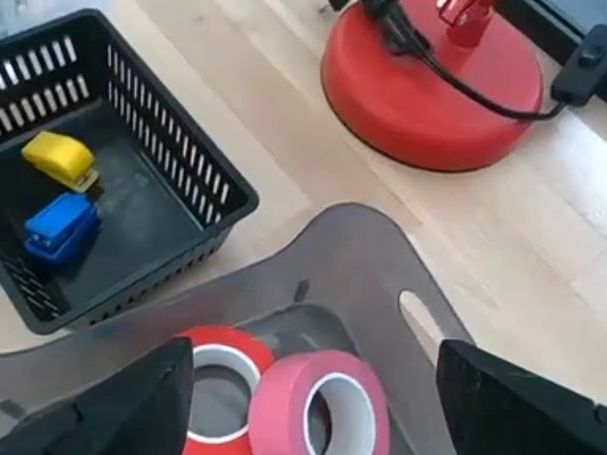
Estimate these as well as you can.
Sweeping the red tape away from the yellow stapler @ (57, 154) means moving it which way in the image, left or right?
Right.
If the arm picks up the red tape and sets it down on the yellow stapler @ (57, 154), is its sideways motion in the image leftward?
Yes.
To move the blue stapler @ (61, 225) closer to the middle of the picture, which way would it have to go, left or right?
Right.
